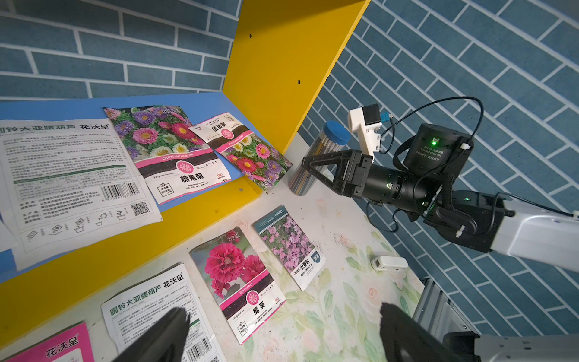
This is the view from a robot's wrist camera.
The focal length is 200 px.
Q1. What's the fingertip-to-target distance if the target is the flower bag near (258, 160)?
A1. Measured from the fingertips, the flower bag near (258, 160) is 0.289 metres away.

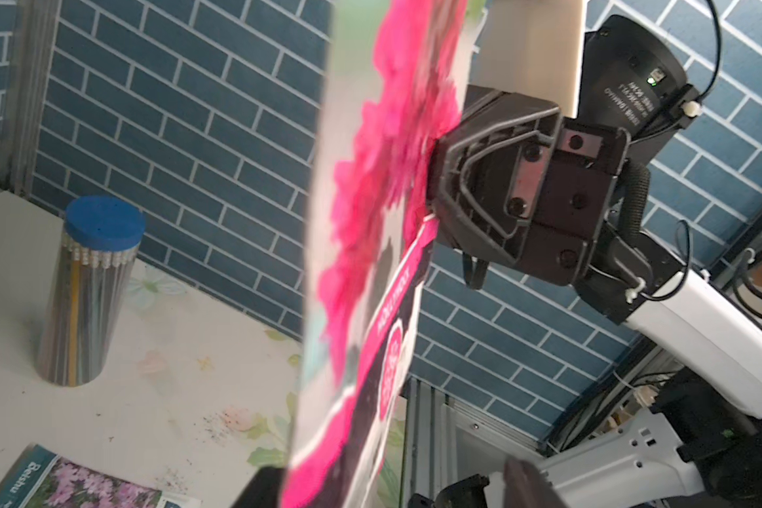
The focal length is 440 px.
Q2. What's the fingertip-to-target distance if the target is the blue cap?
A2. Measured from the fingertips, the blue cap is 0.429 metres away.

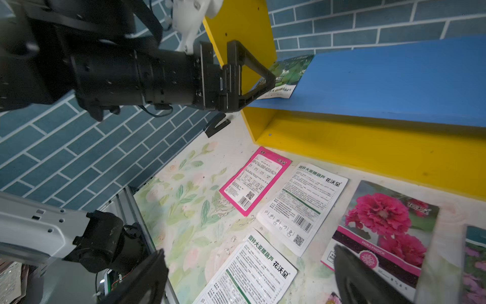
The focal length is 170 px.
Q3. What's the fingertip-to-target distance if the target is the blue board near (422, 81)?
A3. Measured from the fingertips, the blue board is 0.355 metres away.

